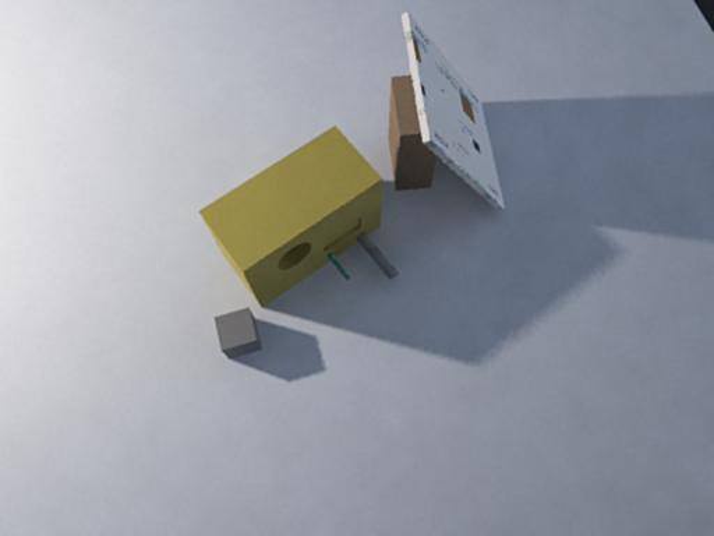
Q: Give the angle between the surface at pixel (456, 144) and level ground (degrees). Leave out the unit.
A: 57
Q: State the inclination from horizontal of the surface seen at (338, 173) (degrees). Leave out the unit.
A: 0
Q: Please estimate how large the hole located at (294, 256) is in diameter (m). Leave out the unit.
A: 0.038
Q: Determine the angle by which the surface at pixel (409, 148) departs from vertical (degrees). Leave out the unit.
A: 0
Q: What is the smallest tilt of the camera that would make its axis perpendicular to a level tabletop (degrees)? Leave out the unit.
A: 23
